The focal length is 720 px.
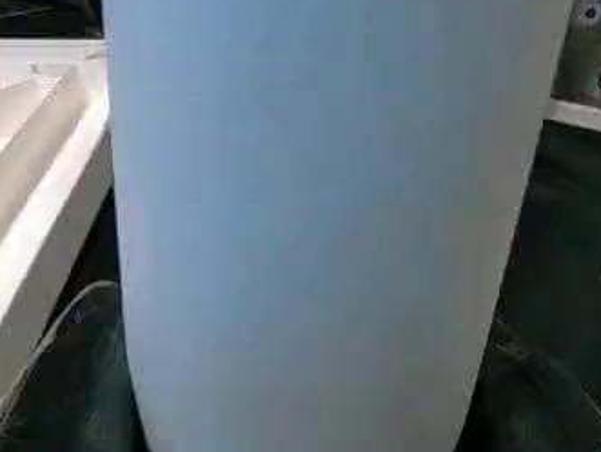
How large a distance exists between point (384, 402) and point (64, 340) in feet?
0.102

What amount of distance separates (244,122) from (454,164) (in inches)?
0.62

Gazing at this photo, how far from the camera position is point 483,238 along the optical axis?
6.0 centimetres

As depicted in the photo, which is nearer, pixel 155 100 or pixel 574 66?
pixel 155 100

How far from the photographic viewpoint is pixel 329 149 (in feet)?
0.170

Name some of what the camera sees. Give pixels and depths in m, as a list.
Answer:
- leg (322,193): 0.053 m

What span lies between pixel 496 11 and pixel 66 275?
12.07 inches

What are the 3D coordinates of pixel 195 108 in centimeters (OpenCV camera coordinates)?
(-0.8, -0.9, 5.3)

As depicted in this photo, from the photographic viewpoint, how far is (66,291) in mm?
327

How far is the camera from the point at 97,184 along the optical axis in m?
0.387

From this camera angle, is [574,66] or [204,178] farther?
[574,66]

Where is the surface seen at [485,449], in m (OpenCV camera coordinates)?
(0.018, 0.022, 0.070)

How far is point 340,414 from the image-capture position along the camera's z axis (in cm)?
6.2

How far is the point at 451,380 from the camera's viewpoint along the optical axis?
0.066 metres

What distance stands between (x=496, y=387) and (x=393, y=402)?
0.046 feet

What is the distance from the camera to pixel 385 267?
0.056m

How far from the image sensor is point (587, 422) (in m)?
0.066
